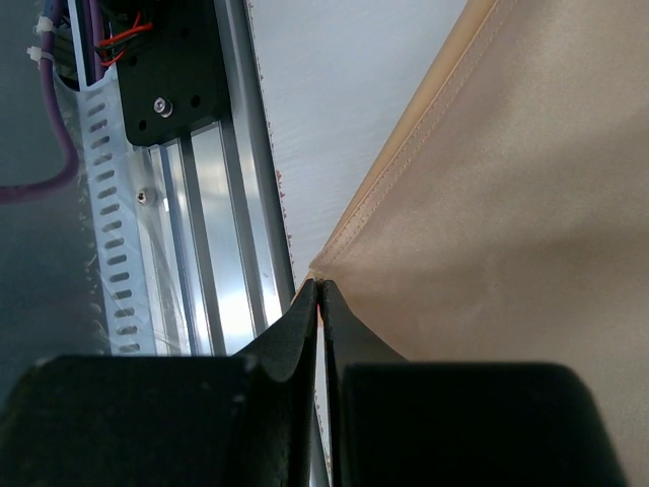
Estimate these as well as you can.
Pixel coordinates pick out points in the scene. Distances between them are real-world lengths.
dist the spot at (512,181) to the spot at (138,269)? Approximately 20.8 centimeters.
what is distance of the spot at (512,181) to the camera Looks like 15.0 centimeters.
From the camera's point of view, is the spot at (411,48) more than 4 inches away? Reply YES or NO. YES
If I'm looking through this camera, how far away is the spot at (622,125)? Approximately 13.7 centimeters.
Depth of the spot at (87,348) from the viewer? The camera is 25.6 centimeters from the spot at (87,348).
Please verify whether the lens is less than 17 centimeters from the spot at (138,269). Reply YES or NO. NO
